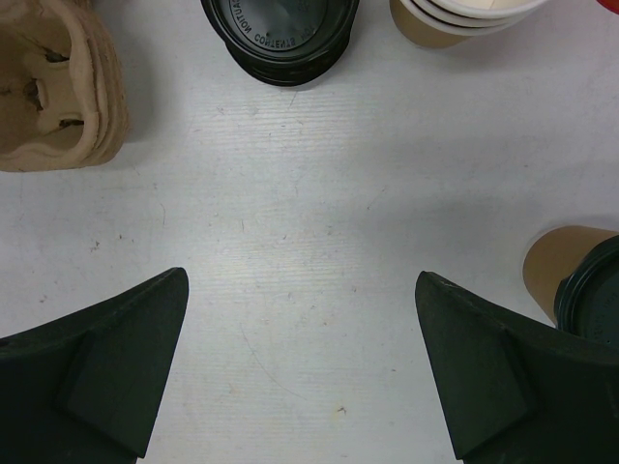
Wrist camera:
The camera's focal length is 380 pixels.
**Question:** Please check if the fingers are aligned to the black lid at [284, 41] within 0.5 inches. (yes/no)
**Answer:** no

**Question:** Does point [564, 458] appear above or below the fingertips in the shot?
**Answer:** below

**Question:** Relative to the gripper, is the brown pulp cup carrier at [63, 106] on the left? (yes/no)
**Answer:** yes

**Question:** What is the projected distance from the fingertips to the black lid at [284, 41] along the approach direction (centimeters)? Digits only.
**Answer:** 15.4

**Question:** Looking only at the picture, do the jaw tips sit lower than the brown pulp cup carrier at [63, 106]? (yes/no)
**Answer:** yes

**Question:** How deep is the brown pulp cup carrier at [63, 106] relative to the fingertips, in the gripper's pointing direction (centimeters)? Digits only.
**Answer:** 16.4

